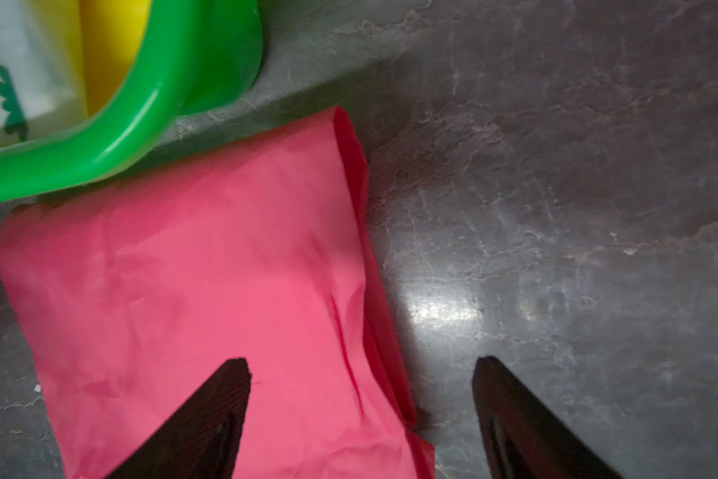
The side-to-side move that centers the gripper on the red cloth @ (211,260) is eight centimetres left.
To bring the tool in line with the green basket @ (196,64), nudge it left.
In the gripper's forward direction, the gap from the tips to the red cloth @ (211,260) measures six centimetres.
